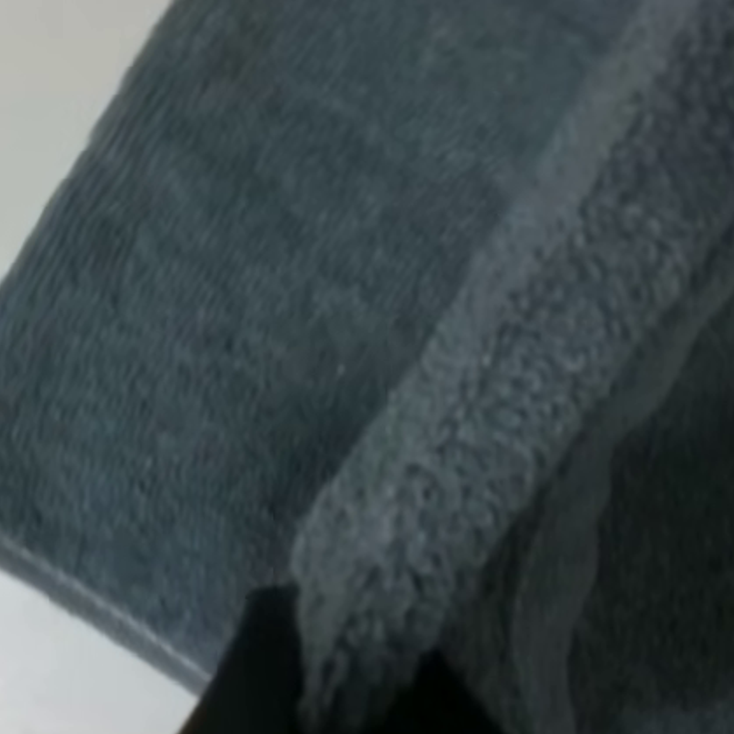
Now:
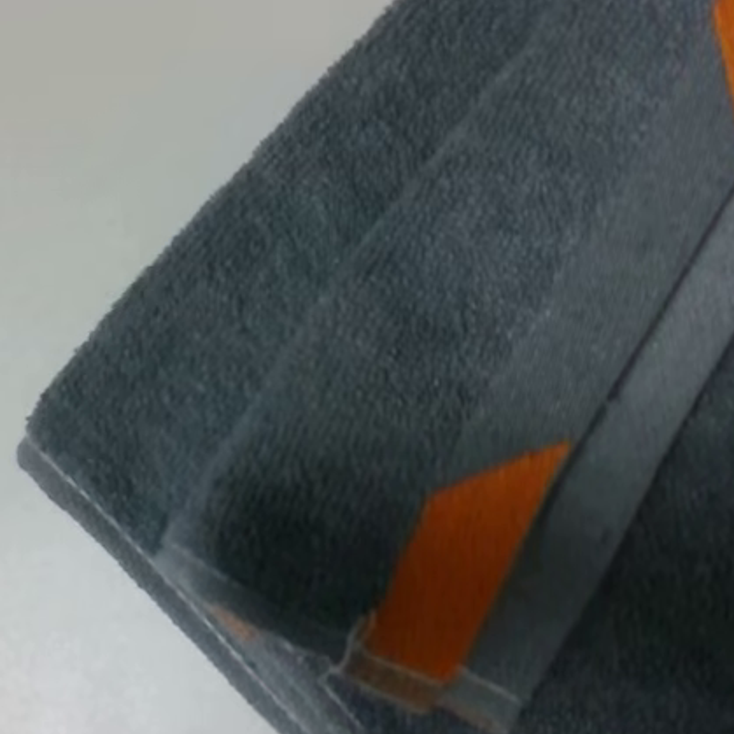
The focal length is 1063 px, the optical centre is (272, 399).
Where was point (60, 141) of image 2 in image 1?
out of view
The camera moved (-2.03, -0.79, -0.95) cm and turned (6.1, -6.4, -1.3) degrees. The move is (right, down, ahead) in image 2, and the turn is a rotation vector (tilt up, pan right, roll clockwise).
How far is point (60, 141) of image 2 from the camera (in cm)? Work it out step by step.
Match in image 1: out of view, so can't triangulate
Estimated depth ≈ 24.9 cm
